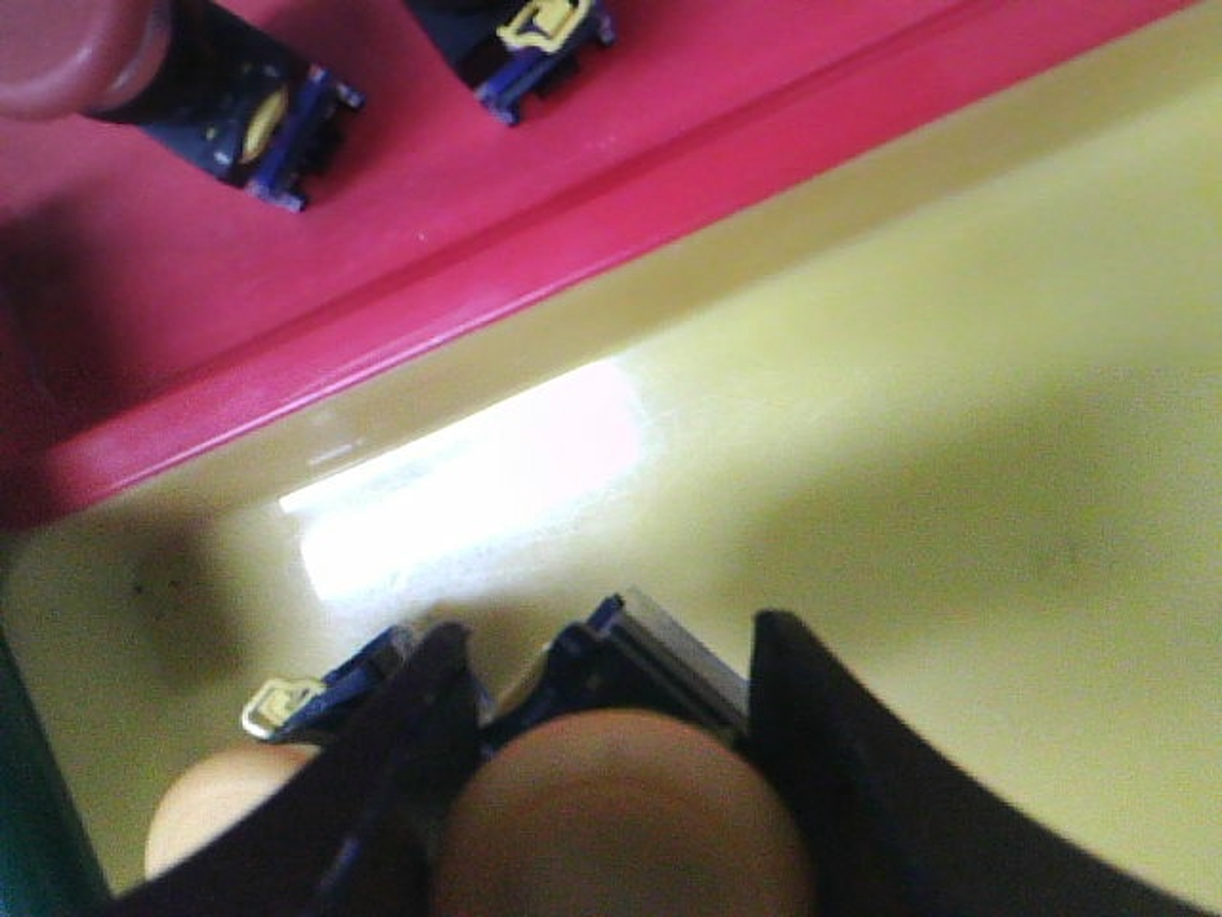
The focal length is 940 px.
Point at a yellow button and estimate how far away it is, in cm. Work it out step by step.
Position in the image: (621, 812)
Endpoints: (451, 813), (789, 813)
Size in the image = 789 - 451 = 338 px
Real size: about 3.3 cm
Depth = focal length * real size / size in the image = 940 * 3.3 / 338 = 9.2 cm
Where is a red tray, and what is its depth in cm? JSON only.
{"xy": [384, 251], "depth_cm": 21.5}
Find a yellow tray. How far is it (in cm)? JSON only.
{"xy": [955, 440], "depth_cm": 20.1}
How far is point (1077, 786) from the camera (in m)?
0.201
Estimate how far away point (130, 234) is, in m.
0.225
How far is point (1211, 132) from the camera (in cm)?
19.0
